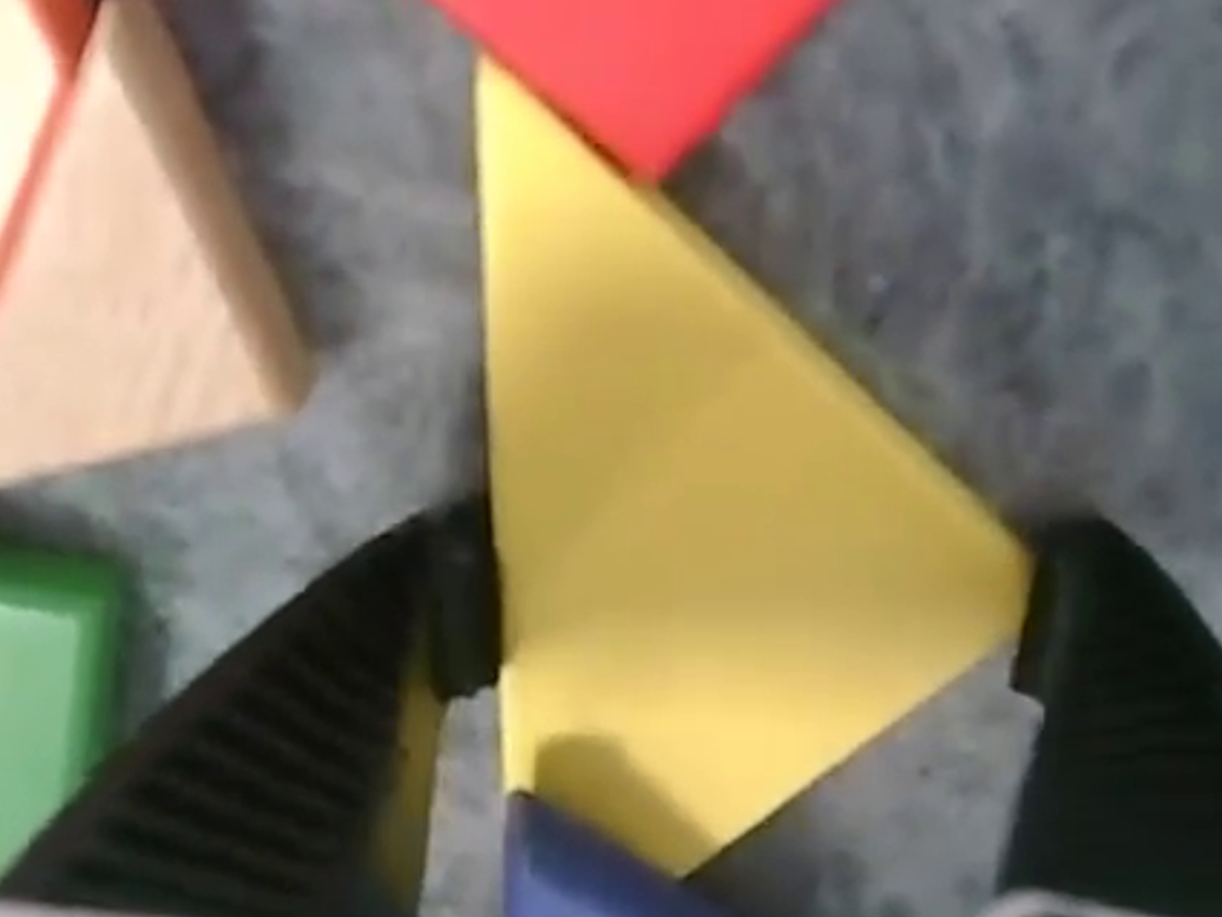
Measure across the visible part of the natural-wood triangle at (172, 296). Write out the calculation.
Actual size: about 2.3 cm
Edge pixels: (15, 238), (303, 346)
Size in pixels = sqrt((303 - 15)^2 + (346 - 238)^2) = 308 px
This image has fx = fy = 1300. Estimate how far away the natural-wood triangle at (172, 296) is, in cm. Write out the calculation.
Distance = focal length * actual size / size in pixels = 1300 * 2.3 / 308 = 9.7 cm
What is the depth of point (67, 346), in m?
0.101
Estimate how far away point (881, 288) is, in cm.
10.8
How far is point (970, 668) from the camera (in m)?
0.124
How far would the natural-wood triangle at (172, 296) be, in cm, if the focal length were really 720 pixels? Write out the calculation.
Distance = focal length * actual size / size in pixels = 720 * 2.3 / 308 = 5.4 cm
